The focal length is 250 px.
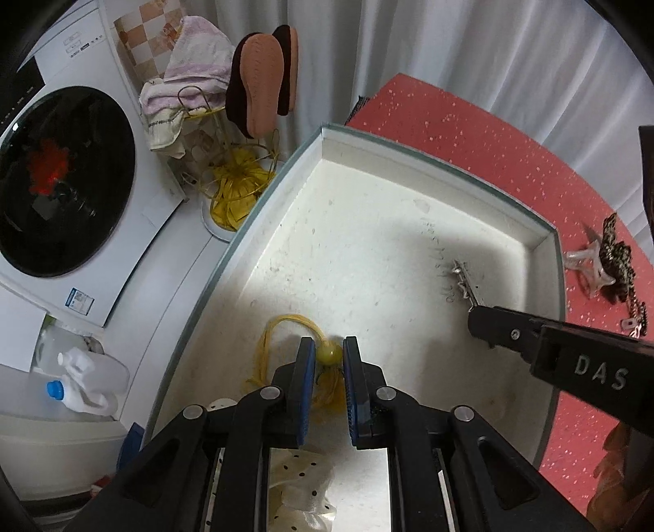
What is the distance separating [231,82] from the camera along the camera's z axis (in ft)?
1.104

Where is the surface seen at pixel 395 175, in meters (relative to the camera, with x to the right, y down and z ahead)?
(0.050, -0.080, 0.176)

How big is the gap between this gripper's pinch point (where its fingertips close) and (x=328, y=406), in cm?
3.3

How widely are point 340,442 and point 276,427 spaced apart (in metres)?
0.066

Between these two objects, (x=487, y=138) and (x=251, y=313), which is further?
(x=487, y=138)

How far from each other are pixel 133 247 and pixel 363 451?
89.8cm

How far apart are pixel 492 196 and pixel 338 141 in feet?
0.401

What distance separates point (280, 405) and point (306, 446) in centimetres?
6.0

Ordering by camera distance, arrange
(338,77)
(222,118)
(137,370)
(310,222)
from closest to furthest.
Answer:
(310,222) < (338,77) < (137,370) < (222,118)

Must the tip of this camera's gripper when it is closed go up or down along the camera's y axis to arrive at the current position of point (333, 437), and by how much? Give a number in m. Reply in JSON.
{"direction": "down", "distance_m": 0.048}

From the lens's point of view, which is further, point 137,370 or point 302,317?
point 137,370

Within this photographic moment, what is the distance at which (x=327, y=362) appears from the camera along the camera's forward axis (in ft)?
0.408

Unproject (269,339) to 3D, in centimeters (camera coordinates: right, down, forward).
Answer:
(-3.3, 3.3, 13.4)

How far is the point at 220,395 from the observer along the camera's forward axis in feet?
0.396

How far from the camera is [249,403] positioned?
0.071m

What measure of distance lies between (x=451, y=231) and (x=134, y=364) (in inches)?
36.58

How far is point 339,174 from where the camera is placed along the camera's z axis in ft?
0.598

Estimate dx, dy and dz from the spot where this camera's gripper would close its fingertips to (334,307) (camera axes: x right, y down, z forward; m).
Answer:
(0.003, -0.019, 0.012)

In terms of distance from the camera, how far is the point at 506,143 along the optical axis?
0.241 metres

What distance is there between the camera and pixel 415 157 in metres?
0.157

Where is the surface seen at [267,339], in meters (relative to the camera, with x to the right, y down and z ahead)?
(-0.034, 0.033, 0.134)

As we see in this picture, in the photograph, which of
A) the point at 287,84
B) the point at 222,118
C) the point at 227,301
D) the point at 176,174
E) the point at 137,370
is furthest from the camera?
the point at 176,174

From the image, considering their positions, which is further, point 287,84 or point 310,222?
point 287,84

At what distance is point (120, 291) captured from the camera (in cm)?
70.0

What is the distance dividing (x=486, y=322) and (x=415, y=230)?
0.078 metres

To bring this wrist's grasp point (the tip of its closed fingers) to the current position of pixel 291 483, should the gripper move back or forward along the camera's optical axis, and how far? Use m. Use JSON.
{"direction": "back", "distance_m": 0.047}

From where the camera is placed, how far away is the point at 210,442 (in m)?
0.061
